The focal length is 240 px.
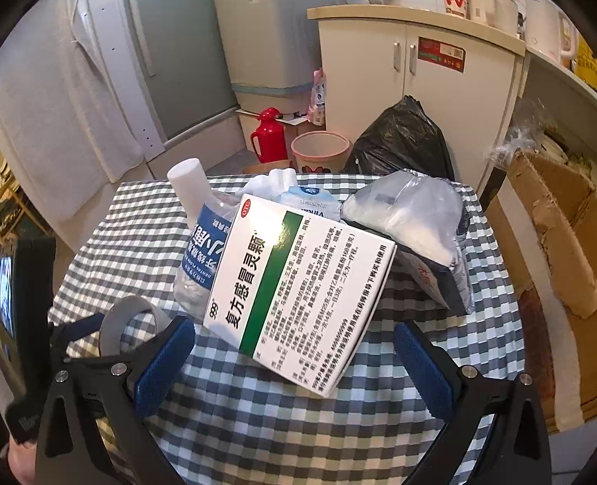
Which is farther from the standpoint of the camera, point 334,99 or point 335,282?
point 334,99

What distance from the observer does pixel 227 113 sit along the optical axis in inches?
46.72

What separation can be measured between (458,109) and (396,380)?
0.736 m

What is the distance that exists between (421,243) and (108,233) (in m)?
0.398

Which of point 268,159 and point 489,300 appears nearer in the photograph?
point 489,300

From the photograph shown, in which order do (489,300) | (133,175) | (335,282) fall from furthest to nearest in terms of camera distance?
(133,175) → (489,300) → (335,282)

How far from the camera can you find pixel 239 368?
164 millimetres

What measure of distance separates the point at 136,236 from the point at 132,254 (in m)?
0.032

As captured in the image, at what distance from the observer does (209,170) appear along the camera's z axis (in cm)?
130.8

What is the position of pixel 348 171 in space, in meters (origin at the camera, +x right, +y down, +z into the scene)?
(0.173, -0.244, 0.790)

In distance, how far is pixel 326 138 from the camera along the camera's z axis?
968 millimetres

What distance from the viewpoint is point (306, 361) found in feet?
0.312

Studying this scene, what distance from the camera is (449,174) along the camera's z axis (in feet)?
1.888

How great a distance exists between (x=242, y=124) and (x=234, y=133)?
3.25 inches

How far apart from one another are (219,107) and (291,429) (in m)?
1.413

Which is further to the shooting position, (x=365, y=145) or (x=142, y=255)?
(x=365, y=145)

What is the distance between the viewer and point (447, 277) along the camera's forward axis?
92 millimetres

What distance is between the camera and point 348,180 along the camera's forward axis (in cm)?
29.0

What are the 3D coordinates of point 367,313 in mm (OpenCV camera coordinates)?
(27, 28, 88)

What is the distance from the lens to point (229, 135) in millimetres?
1278

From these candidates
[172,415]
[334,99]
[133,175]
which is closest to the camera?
[172,415]

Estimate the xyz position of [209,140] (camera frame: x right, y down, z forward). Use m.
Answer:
(-0.501, -0.583, 1.204)

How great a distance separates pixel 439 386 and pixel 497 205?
0.820 feet
